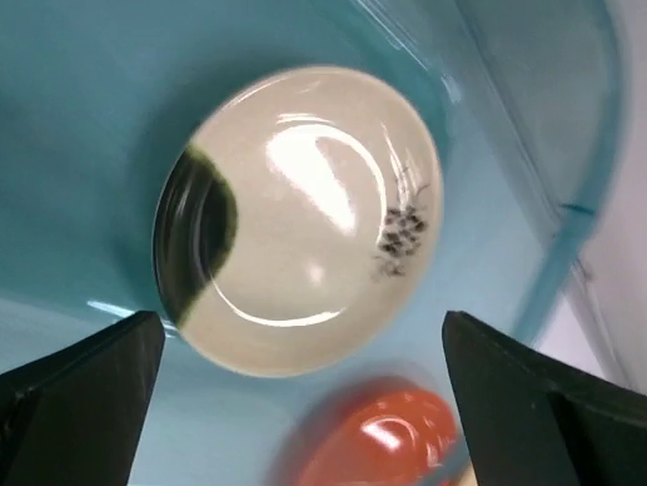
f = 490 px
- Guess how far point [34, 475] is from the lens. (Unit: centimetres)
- 8.1 cm
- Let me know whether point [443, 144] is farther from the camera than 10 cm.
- yes
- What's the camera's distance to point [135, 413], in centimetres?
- 12.5 cm
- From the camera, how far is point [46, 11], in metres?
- 0.179 m
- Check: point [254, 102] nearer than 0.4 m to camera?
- yes
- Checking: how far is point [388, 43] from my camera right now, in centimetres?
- 26.2 cm
